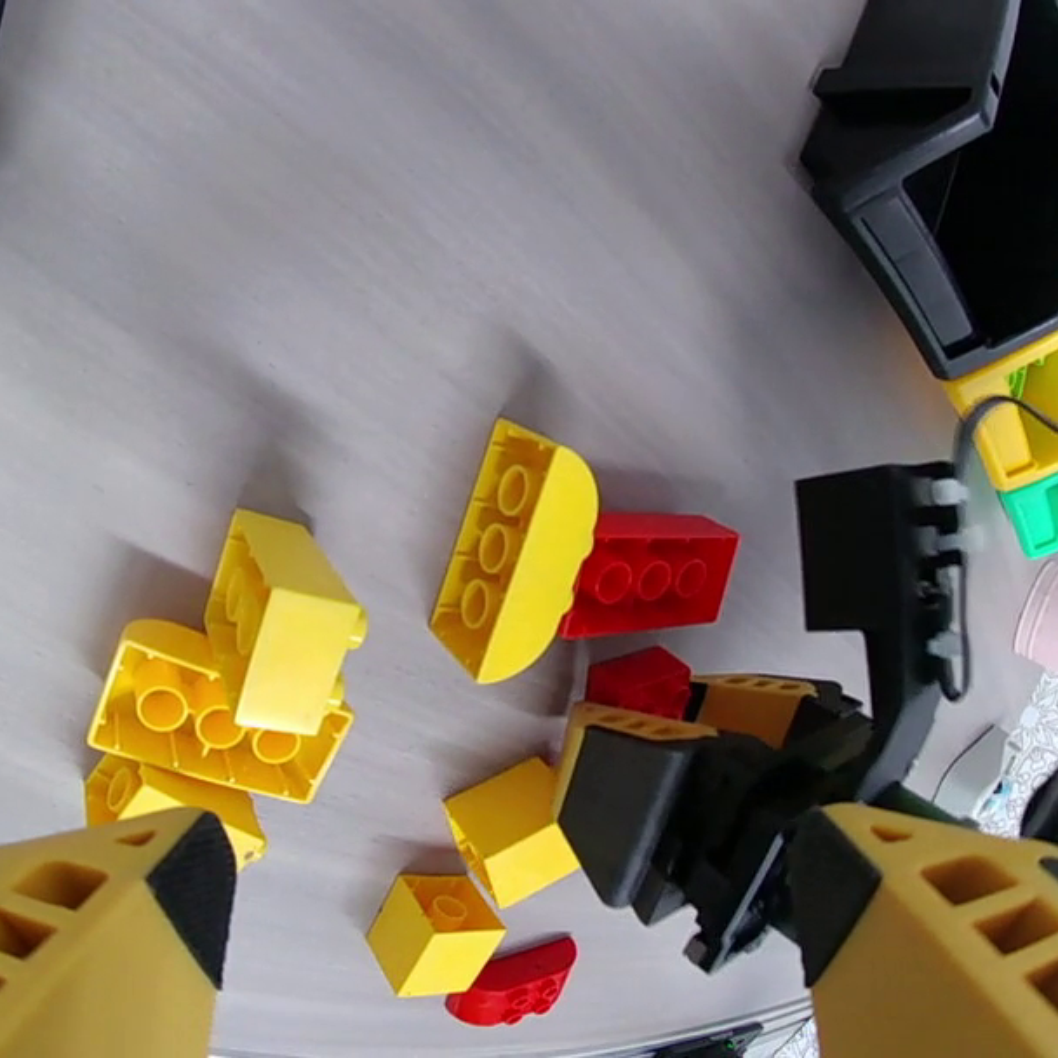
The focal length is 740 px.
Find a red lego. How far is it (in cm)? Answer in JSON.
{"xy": [656, 571], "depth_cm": 21.9}
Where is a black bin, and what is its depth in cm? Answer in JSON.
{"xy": [980, 204], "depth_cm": 25.6}
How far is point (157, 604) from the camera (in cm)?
16.9
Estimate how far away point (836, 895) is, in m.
0.078
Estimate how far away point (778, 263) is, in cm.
23.2
